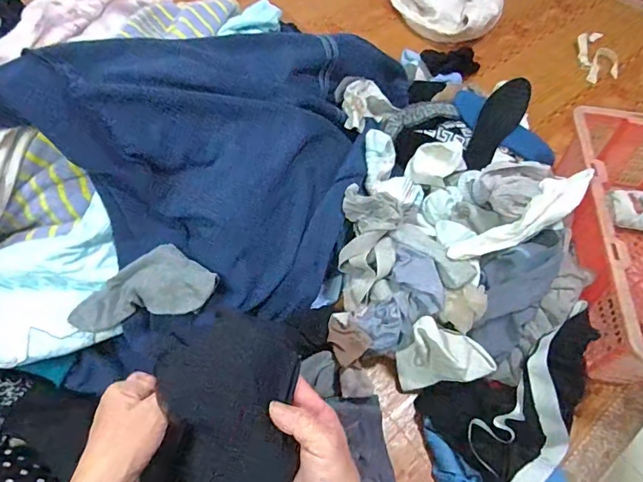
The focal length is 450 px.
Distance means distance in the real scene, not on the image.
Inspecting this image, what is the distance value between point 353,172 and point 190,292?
0.31m

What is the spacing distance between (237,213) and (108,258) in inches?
7.04

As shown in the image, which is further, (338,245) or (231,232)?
(338,245)

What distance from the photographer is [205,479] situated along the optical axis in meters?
0.54

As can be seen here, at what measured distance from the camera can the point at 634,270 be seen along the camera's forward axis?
0.77 m

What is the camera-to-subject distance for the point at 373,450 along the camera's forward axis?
583 mm

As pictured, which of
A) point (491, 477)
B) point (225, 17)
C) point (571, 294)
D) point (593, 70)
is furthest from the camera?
point (593, 70)

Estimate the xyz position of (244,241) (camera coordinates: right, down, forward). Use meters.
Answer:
(-0.107, 0.000, 0.618)

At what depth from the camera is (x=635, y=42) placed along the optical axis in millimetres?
1104

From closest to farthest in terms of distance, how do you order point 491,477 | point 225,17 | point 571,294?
point 491,477 < point 571,294 < point 225,17

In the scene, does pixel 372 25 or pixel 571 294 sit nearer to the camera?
pixel 571 294

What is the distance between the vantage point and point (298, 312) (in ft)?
2.11

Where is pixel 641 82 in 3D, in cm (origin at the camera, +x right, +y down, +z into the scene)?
(74.4, -36.9, 103.7)

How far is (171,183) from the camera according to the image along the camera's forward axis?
0.58 meters

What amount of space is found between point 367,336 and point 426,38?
2.636 ft

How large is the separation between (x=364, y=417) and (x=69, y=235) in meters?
0.46

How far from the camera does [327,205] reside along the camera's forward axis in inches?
26.38

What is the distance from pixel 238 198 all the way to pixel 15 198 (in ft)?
0.93

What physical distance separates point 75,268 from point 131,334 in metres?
0.11

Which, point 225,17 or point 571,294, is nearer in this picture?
point 571,294

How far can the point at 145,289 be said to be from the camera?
0.57 meters

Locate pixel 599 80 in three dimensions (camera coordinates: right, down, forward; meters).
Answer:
(0.652, -0.376, 1.046)

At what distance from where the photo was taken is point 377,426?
1.950 feet
